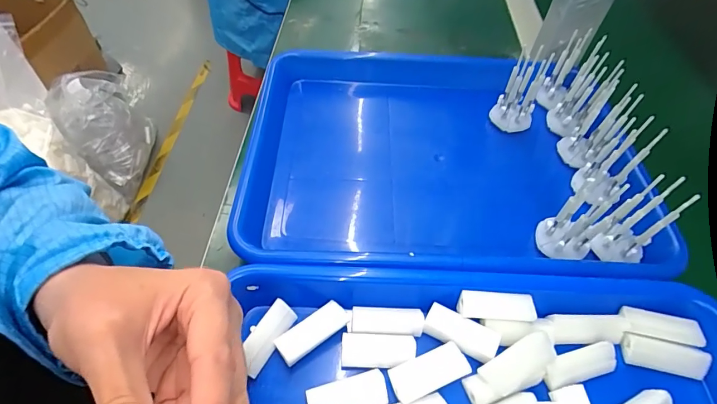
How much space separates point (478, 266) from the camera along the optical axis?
0.268 m

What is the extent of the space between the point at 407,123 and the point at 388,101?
0.161 feet

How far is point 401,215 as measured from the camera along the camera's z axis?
12.83 inches

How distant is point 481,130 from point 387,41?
0.632 feet

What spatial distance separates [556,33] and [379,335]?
1.169 ft

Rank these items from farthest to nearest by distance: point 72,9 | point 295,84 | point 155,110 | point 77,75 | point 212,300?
1. point 155,110
2. point 72,9
3. point 77,75
4. point 295,84
5. point 212,300

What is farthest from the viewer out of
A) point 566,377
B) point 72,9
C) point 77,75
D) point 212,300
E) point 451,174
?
point 72,9

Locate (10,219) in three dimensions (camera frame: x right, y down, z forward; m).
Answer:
(-0.222, 0.011, 0.254)

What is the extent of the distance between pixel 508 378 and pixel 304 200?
0.636 feet

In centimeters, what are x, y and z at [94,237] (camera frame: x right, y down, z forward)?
(-14.4, 1.9, 21.8)

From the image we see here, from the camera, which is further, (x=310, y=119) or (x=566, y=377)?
(x=310, y=119)

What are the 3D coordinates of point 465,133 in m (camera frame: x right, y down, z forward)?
(0.102, -0.065, 0.381)

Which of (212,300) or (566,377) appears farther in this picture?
(566,377)

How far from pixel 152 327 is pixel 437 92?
1.147 feet

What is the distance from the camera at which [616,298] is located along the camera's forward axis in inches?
10.40

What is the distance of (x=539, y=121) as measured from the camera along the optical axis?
393 mm

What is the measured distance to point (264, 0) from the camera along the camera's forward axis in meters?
1.089

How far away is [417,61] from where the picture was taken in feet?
1.357

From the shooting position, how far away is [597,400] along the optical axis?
0.240 metres

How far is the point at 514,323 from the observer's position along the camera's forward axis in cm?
25.1

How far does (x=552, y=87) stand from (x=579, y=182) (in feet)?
0.383

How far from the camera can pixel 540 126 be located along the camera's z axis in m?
0.392

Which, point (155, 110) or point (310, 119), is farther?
point (155, 110)
